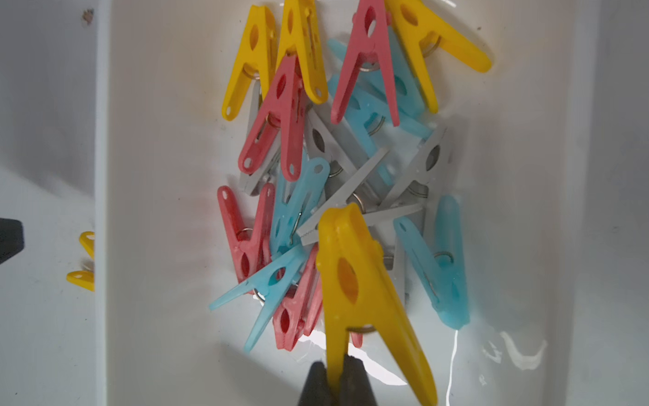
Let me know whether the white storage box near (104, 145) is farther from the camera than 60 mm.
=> Yes.
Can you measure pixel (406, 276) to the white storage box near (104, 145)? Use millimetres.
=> 139 mm.
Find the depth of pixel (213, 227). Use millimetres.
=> 168 mm.
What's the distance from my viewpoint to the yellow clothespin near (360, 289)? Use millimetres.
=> 87 mm.
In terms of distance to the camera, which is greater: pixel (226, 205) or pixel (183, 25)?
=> Pixel (226, 205).
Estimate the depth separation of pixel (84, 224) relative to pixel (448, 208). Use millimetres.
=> 34 mm.
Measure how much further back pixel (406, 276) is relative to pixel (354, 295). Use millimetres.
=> 65 mm.
